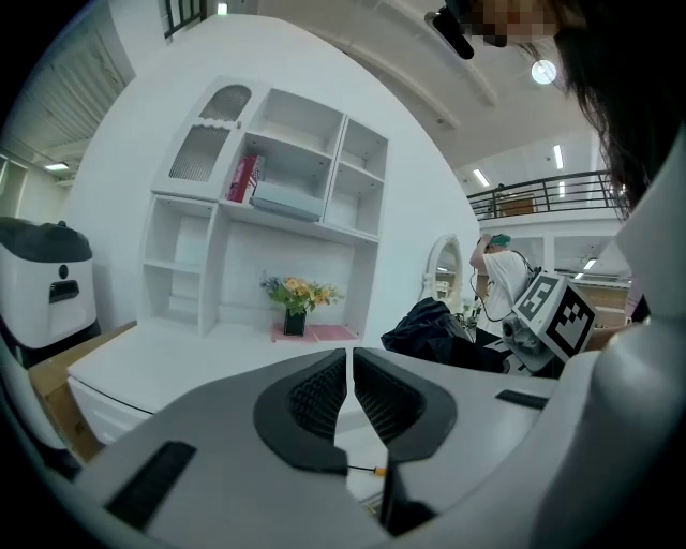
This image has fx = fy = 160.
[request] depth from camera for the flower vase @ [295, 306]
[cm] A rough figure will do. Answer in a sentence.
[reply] The estimated depth of the flower vase @ [295, 306] from the camera is 61 centimeters.
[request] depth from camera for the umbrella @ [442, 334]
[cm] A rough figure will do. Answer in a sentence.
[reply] The estimated depth of the umbrella @ [442, 334] from the camera is 14 centimeters.
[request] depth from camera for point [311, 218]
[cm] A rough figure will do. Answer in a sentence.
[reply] The estimated depth of point [311, 218] from the camera is 59 centimeters.
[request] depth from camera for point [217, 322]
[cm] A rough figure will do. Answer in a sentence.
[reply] The estimated depth of point [217, 322] from the camera is 63 centimeters.
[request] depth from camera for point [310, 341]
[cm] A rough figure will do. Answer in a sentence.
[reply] The estimated depth of point [310, 341] from the camera is 67 centimeters.
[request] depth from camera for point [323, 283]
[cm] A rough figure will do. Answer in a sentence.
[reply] The estimated depth of point [323, 283] from the camera is 91 centimeters.
